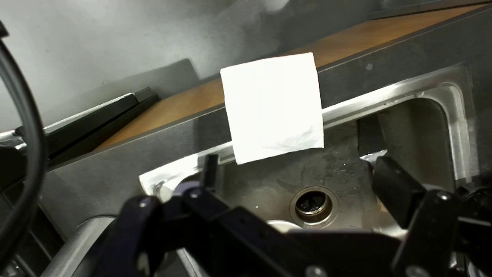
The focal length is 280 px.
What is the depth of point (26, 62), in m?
1.19
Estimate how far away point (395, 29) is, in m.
0.63
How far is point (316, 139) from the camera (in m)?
0.45
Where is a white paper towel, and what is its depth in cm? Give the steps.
Location: (272, 108)
Edges: (265, 59), (283, 154)
Apparent size = sqrt((283 - 265)^2 + (154 - 59)^2) = 97 px
Physical size ≈ 15.1 cm
Distance from the camera = focal length * physical size / apparent size = 280 * 15.1 / 97 = 43.6 cm
